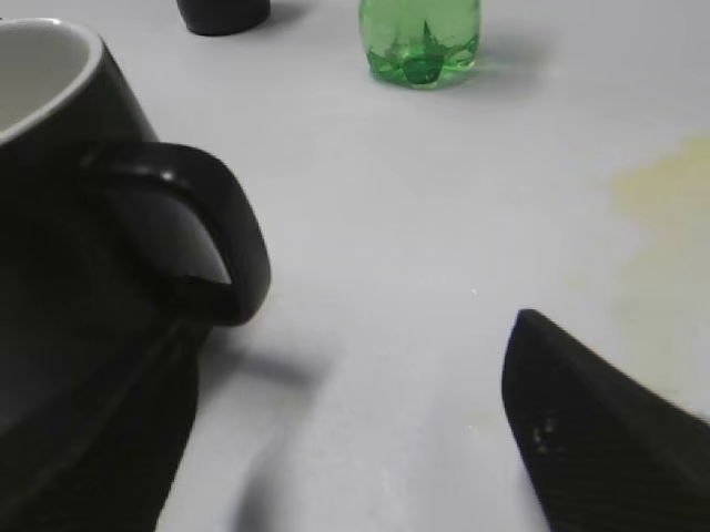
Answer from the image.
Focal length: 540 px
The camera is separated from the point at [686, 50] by 0.268 m.
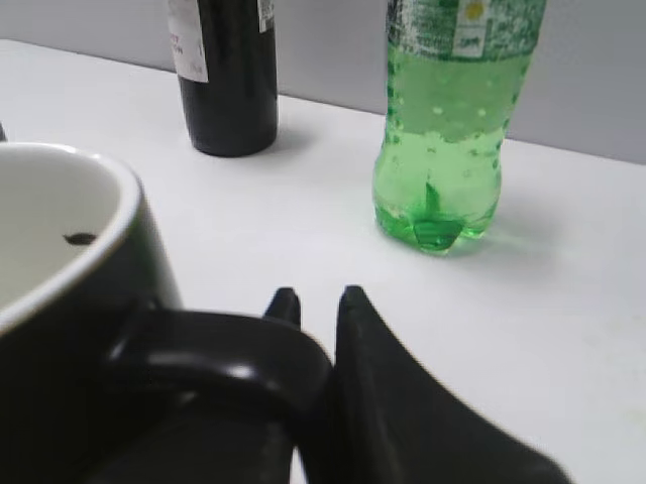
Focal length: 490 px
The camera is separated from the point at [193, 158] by 0.311 m.
